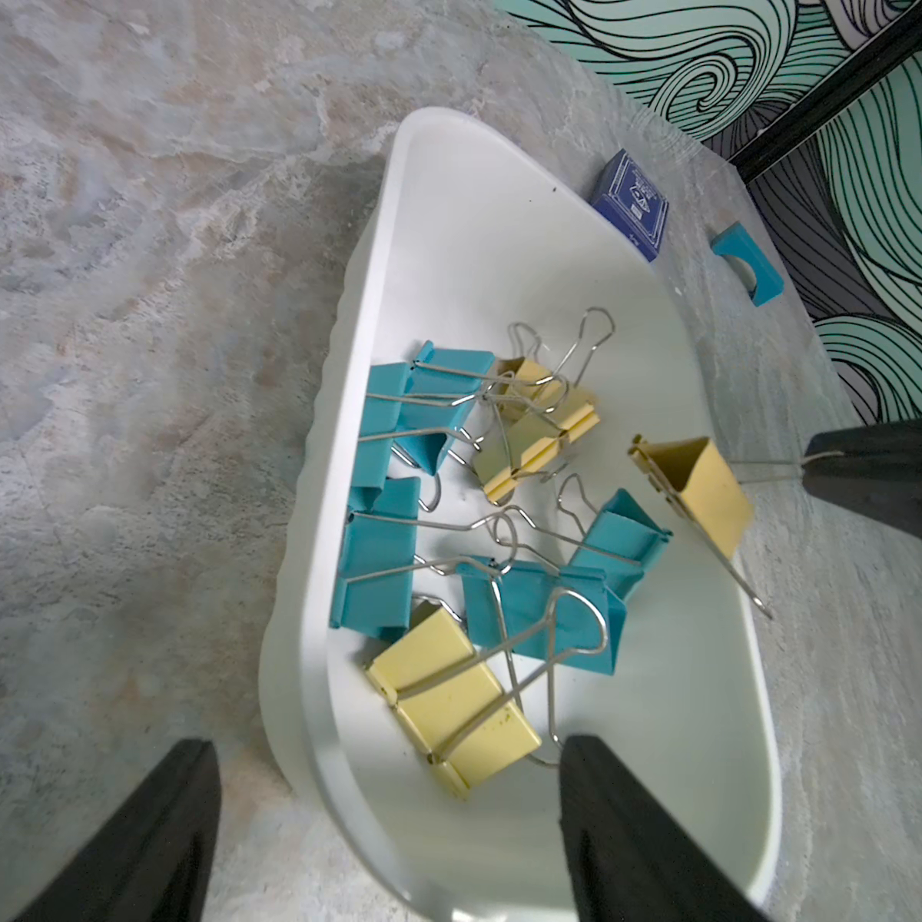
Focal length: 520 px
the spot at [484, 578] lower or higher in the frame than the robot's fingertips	higher
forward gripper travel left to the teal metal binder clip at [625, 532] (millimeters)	104
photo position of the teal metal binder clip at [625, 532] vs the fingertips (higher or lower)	higher
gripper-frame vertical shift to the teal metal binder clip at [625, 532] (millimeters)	down: 21
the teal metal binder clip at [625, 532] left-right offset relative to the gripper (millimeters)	right: 90
